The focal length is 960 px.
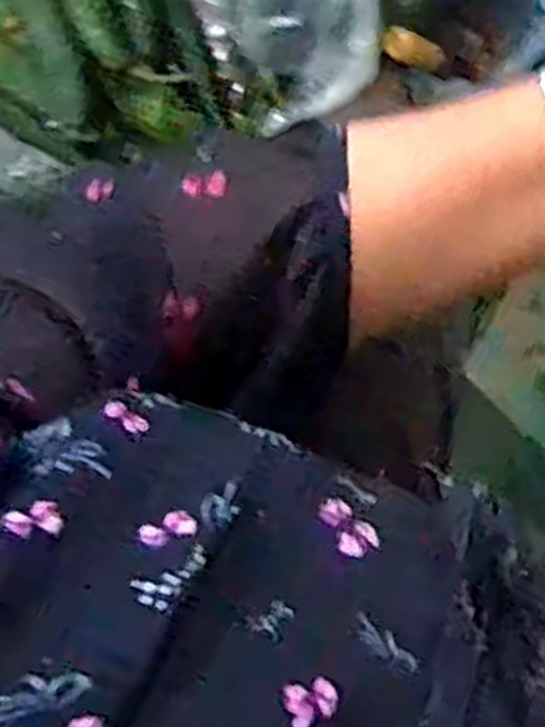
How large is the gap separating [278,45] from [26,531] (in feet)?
1.689

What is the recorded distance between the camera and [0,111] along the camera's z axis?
2.327ft

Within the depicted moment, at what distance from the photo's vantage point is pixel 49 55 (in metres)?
0.731

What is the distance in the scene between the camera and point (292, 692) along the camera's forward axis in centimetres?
21.7

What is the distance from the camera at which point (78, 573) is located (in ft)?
0.732

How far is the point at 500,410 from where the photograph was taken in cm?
86.5

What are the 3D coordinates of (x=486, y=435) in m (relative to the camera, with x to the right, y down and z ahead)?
(0.193, 0.063, 0.869)

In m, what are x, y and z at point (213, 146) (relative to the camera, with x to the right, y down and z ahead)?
(-0.043, -0.159, 0.696)

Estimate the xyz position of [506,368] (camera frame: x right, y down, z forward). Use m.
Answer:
(0.210, 0.004, 0.859)

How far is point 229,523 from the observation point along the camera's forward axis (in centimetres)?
24.3

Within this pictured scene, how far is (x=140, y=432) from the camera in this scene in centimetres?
25.9

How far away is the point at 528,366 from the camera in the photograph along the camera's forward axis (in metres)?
0.856

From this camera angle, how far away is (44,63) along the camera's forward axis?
0.731 metres
